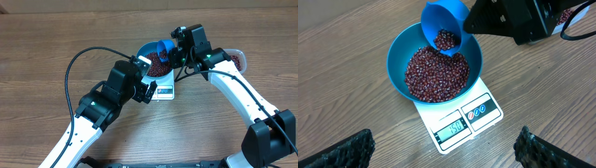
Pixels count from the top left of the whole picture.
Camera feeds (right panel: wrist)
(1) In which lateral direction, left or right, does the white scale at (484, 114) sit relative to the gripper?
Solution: Right
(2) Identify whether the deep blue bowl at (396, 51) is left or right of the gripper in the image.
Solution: Left
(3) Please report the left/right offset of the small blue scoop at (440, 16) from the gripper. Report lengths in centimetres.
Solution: Left: 1cm
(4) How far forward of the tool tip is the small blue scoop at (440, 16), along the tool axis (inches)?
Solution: 8in
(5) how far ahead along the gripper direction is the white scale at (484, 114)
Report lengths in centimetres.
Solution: 18cm
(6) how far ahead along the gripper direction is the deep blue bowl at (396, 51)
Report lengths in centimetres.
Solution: 21cm
